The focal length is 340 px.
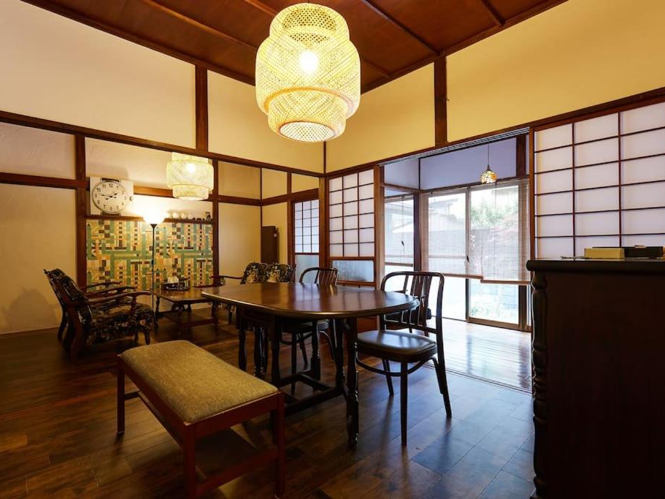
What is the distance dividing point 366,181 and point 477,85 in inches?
59.6

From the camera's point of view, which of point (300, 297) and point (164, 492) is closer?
point (164, 492)

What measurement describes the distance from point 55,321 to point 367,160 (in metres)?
4.90

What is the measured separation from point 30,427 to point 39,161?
13.4 feet

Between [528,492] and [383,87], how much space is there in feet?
12.1

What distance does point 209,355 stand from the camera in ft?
5.82

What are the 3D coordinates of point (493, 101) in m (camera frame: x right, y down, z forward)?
(1.35, -1.24, 2.86)

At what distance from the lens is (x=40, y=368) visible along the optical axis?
307cm

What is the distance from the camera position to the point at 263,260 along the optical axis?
6.81 m

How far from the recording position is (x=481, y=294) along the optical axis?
511 centimetres

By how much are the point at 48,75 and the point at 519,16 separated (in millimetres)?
3649

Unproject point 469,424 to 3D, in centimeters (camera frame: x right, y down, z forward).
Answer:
(84, 108, 209)

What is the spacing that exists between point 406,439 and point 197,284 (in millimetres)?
5159

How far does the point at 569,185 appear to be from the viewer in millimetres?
2553

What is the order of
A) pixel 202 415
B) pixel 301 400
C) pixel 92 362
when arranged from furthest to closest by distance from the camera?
pixel 92 362 > pixel 301 400 > pixel 202 415

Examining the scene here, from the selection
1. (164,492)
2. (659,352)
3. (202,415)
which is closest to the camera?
(659,352)

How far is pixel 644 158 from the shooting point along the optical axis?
223 centimetres

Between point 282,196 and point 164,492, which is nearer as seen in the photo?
point 164,492

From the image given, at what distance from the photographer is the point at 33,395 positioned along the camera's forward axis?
8.19ft

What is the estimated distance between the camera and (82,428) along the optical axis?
2.03 metres

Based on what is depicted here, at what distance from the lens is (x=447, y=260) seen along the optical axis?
5381 millimetres

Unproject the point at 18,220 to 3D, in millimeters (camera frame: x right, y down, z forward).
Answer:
(-4258, -396, 4425)
